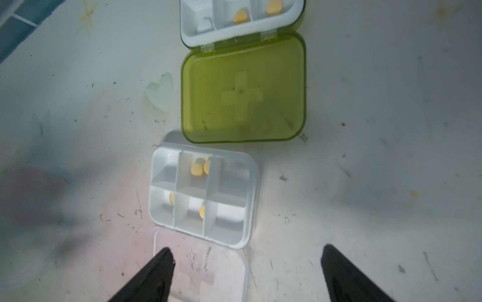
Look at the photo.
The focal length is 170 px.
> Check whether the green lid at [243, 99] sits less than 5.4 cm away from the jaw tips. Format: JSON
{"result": false}
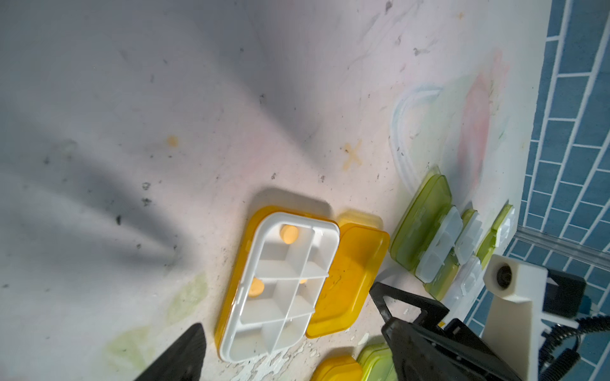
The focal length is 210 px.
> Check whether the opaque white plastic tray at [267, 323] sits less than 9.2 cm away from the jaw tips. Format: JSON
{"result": true}
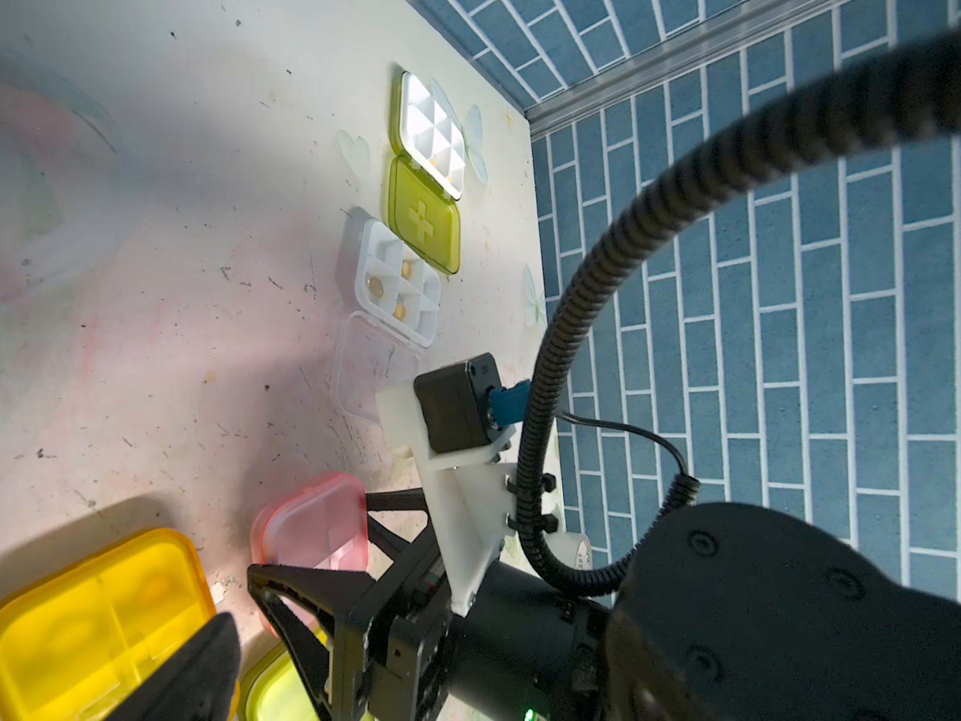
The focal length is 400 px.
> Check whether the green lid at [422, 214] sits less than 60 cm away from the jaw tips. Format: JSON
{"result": true}
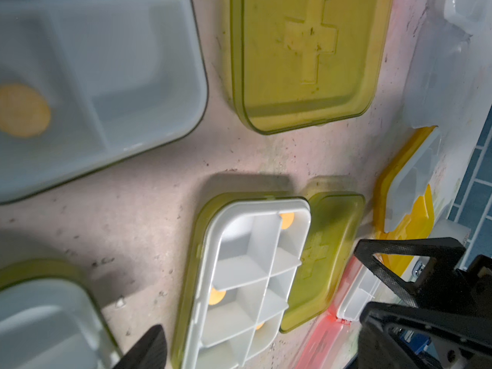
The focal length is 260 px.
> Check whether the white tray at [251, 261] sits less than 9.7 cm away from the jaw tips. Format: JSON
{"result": true}
